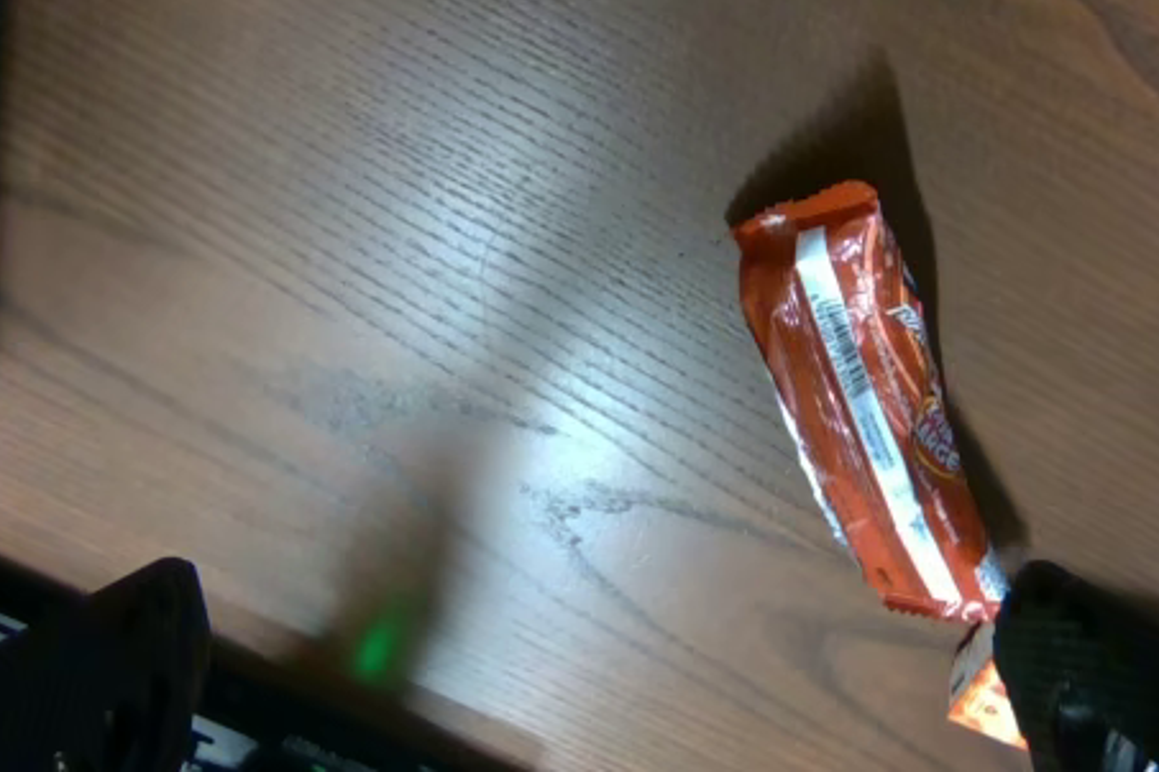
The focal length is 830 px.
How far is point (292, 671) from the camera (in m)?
0.389
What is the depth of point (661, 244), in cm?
26.4
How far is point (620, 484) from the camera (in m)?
0.311
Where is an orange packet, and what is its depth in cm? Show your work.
Location: (827, 287)
Edges: (797, 445), (943, 389)
Span in the image = √((943 − 797)² + (445 − 389)²) = 156 px
Physical span ≈ 4.7 cm
Depth = focal length × physical span ÷ span in the image = 830 × 4.7 ÷ 156 = 25.0 cm
